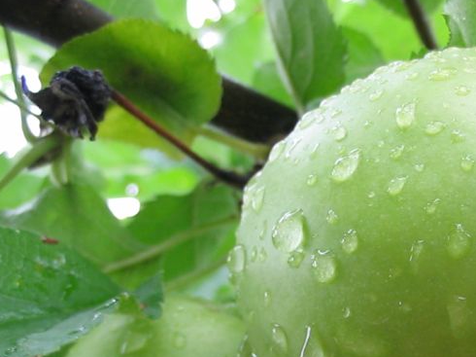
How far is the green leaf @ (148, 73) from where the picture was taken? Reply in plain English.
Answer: The green leaf @ (148, 73) sits about 27.4 cm away.
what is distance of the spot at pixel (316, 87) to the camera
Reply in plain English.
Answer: Its depth is about 29.5 cm.
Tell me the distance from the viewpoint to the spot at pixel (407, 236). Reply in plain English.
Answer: Close to 21.3 cm.
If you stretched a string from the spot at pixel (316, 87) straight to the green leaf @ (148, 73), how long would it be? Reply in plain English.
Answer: roughly 3.7 cm
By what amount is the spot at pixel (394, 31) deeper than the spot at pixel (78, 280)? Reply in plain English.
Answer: It's 12.3 cm farther away.
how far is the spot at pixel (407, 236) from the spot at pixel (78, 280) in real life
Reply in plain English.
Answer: Roughly 7.1 cm in a straight line.
